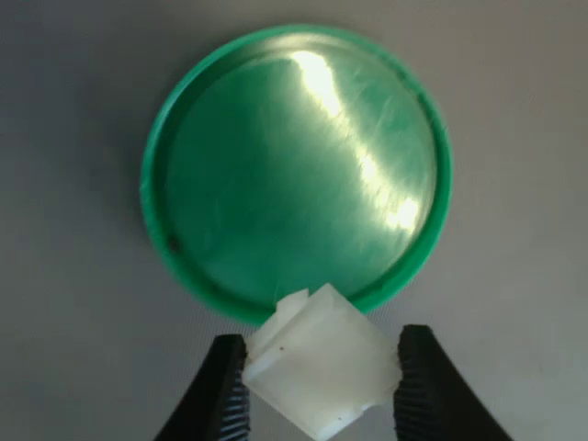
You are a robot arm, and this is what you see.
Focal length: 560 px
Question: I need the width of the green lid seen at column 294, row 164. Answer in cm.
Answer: roughly 8.8 cm

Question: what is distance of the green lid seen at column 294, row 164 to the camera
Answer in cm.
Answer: Looks like 15.9 cm.

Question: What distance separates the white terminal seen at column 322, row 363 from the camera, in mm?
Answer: Looks like 116 mm.

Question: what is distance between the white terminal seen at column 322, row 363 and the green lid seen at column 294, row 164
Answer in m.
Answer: They're about 0.063 m apart.

